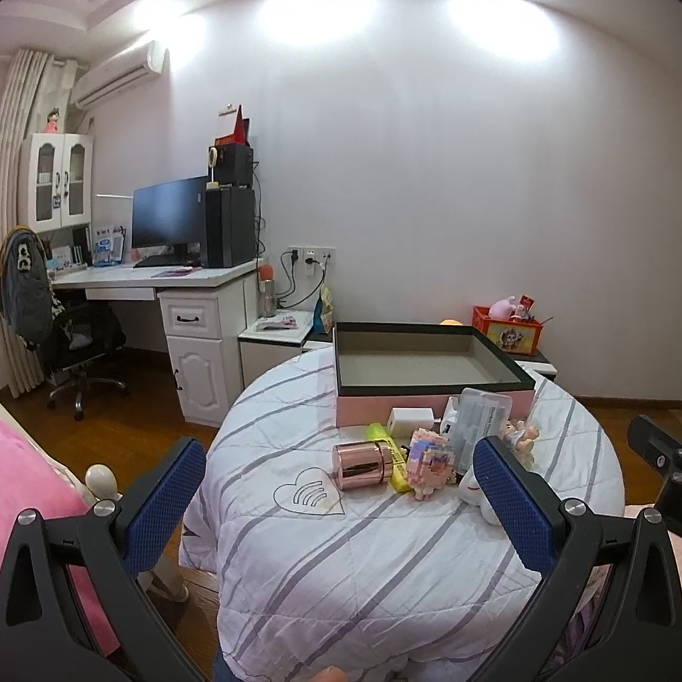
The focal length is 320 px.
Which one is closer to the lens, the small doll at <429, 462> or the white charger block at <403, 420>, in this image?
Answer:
small doll
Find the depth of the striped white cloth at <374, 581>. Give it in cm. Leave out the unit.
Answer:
20.1
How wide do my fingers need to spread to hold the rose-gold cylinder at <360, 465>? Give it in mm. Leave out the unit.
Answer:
56
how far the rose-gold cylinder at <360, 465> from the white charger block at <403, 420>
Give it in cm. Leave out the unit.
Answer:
10.1
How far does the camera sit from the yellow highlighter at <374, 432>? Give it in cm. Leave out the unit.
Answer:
36.7
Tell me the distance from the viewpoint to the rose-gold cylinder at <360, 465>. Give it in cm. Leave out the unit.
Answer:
28.9
